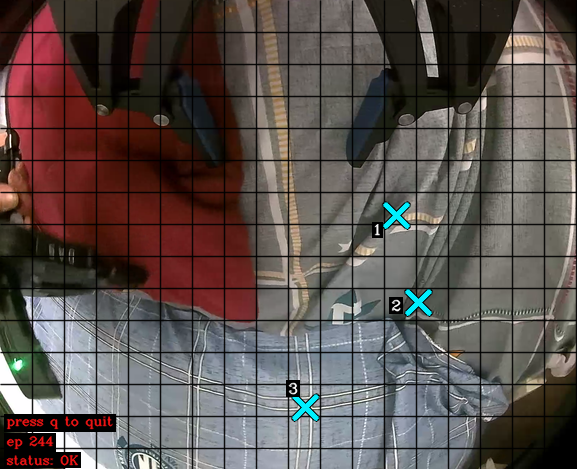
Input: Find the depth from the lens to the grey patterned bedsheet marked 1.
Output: 133 millimeters
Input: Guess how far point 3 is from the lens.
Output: 205 millimeters
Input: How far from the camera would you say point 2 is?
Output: 212 millimeters
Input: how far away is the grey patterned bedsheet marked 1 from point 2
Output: 143 millimeters
